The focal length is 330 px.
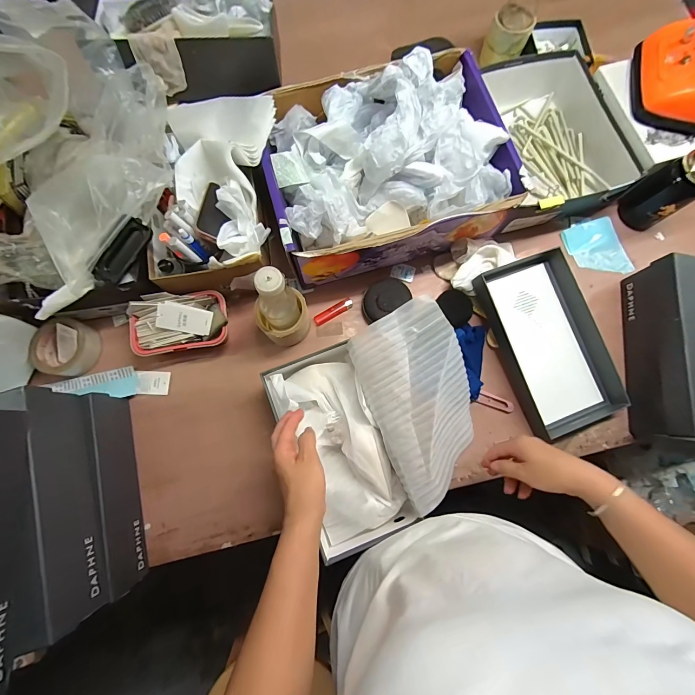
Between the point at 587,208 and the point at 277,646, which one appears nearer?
the point at 277,646

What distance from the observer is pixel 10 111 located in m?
0.474

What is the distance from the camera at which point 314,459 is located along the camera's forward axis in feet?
1.292

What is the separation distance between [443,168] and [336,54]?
50.9 cm

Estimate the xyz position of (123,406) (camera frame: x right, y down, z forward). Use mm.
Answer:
(-393, 103, 583)

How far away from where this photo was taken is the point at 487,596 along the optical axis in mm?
253

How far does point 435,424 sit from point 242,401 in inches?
13.92

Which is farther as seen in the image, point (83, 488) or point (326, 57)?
point (326, 57)

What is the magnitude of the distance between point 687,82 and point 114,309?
1.070 m

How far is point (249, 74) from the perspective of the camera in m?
0.578

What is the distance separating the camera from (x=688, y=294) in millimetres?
530

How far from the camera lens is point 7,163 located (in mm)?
517

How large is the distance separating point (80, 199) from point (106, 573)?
54.4cm

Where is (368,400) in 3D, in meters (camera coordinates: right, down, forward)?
(0.033, 0.083, 0.524)

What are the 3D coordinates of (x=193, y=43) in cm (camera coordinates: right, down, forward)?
(-24.9, -49.3, 53.9)

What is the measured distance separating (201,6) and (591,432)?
3.242 ft

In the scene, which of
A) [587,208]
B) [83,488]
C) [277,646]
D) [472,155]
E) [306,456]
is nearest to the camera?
[277,646]

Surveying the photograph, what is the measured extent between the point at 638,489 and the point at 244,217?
3.724 feet

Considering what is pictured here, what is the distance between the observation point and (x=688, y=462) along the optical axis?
0.846 metres

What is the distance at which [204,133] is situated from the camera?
0.612 m

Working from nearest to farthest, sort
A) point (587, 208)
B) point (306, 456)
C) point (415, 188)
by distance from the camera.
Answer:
1. point (306, 456)
2. point (415, 188)
3. point (587, 208)

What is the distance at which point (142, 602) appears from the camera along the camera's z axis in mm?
1060

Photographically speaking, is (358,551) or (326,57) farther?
(326,57)
